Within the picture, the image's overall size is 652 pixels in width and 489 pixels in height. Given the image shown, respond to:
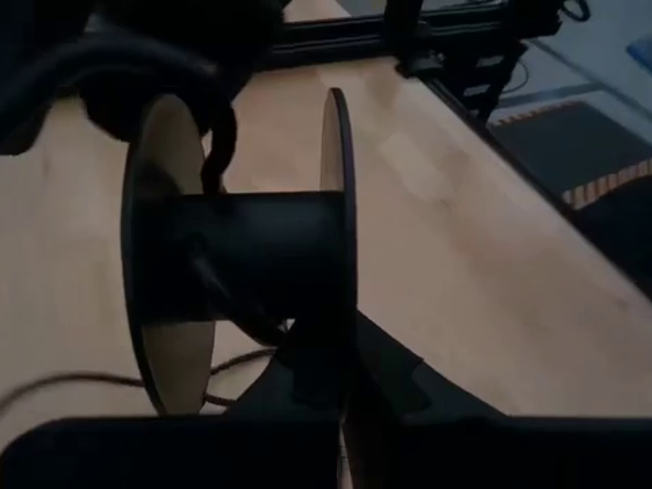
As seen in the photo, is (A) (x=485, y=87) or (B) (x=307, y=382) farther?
(A) (x=485, y=87)

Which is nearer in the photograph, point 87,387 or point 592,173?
point 87,387

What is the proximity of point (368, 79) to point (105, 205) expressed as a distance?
0.336 meters

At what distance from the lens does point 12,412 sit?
0.239 meters

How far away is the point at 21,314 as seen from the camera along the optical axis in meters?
0.278

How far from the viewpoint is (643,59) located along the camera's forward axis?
0.662 m

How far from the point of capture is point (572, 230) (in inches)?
15.74

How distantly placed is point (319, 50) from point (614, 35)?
113.52 inches

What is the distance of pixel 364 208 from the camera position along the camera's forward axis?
383mm

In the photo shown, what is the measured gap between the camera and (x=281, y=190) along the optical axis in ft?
1.266

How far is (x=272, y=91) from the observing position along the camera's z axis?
48.7 centimetres

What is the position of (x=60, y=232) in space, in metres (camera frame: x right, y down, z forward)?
(-0.205, -0.009, 0.325)

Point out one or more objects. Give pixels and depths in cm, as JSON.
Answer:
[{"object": "black spool", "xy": [256, 258], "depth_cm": 10.2}]

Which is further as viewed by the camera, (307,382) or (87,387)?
(87,387)

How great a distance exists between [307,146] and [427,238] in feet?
0.488

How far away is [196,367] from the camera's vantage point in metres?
0.119

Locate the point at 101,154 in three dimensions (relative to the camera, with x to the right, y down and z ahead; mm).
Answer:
(-205, -82, 388)

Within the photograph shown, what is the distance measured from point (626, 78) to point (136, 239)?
9.323 ft
